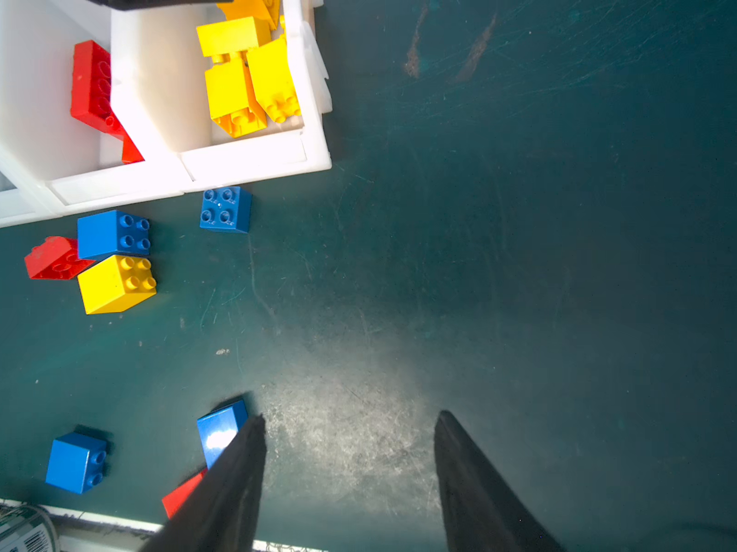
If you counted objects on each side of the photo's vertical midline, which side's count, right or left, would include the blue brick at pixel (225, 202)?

Left

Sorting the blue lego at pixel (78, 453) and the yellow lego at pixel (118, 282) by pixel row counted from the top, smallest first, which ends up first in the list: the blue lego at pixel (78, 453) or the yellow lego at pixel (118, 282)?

The yellow lego

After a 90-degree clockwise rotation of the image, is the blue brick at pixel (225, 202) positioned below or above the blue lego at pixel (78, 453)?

Below

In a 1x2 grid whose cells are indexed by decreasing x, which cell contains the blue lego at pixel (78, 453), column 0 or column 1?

Column 1

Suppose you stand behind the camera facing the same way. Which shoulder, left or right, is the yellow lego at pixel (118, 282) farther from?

Right

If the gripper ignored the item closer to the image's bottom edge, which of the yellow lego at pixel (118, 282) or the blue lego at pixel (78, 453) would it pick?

The yellow lego

